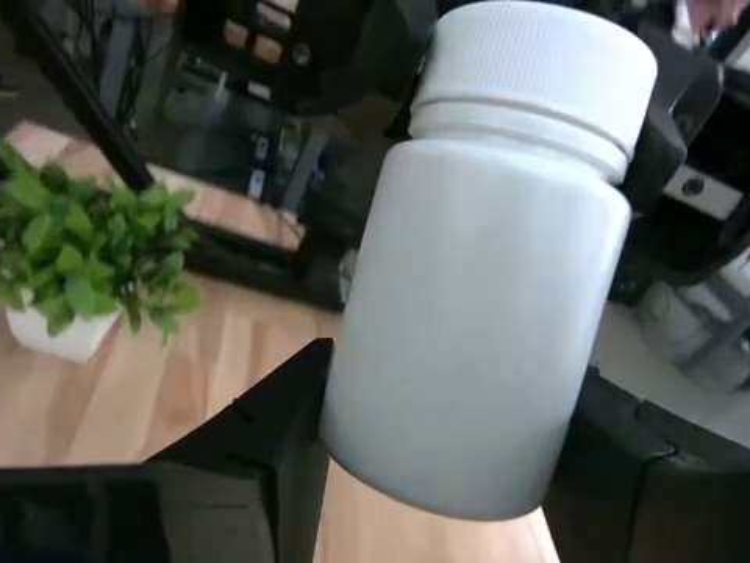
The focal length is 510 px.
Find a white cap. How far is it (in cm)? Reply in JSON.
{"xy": [535, 55], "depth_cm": 7.1}
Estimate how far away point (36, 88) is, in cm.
209.6
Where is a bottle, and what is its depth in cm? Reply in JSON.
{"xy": [500, 219], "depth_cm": 7.0}
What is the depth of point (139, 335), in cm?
44.3
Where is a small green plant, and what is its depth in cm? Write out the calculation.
Pixel: (69, 244)
Edges: (49, 333), (88, 178)
Size in pixels = √((88 - 49)² + (333 - 178)²) = 160 px
Actual size ≈ 9.9 cm
Depth = focal length · actual size / size in pixels = 510 · 9.9 / 160 = 31.6 cm
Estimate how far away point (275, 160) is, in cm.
223.8
